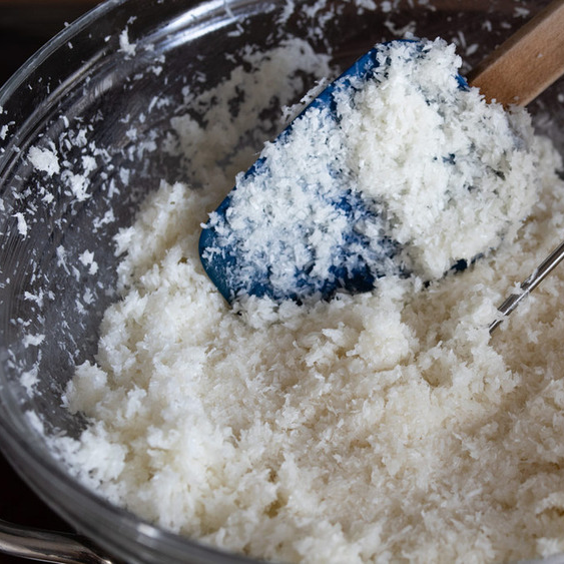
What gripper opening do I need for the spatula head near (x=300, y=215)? roughly 5.0 centimeters
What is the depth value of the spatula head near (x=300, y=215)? roughly 27.4 centimeters
